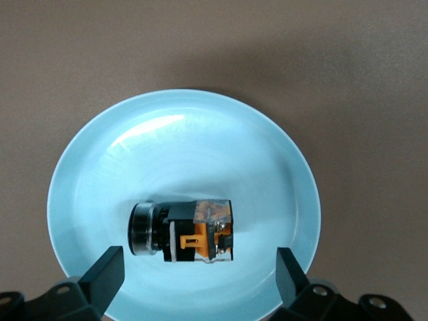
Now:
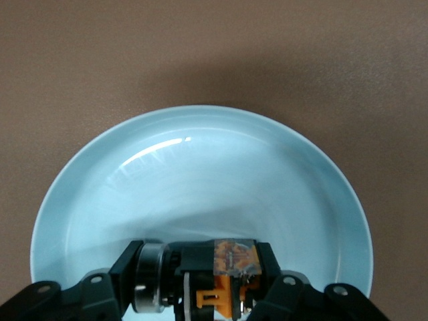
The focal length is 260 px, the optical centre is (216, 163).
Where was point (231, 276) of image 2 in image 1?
[207, 223]
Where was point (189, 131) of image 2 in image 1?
[175, 110]
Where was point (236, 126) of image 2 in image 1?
[213, 107]
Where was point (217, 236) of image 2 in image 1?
[199, 198]
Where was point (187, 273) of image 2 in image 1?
[173, 222]
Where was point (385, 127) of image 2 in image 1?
[337, 109]
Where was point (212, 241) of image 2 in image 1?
[195, 201]
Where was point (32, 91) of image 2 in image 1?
[43, 75]
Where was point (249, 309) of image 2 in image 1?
[222, 251]
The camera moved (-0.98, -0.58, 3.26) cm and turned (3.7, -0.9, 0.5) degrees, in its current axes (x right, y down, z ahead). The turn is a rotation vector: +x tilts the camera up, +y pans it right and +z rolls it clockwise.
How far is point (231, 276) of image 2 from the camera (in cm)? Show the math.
Match in image 1: (207, 223)
Lens distortion: small
Without the rotation = (207, 223) rotated by (-3.7, 0.9, -0.5) degrees = (212, 241)
Disparity in y = 241 − 276 = -35 px
Pixels from centre = 241 − 163 = 78 px
Depth = (focal length × move down − pixels from centre × move ahead) / disparity = (260 × (-0.58) − 78 × 3.26) / (-35) = (-150.8 − 254.28) / (-35) = -405.08 / (-35) = 11.6 cm
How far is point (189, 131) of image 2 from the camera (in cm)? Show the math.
Match in image 1: (175, 110)
Lens distortion: small
Without the rotation = (175, 110) rotated by (-3.7, 0.9, -0.5) degrees = (179, 128)
Disparity in x = 179 − 189 = -10 px
Pixels from centre = 179 − 216 = -37 px
Depth = (focal length × move right − pixels from centre × move ahead) / disparity = (260 × (-0.98) − (-37) × 3.26) / (-10) = (-254.8 − (-120.62)) / (-10) = -134.18 / (-10) = 13.4 cm
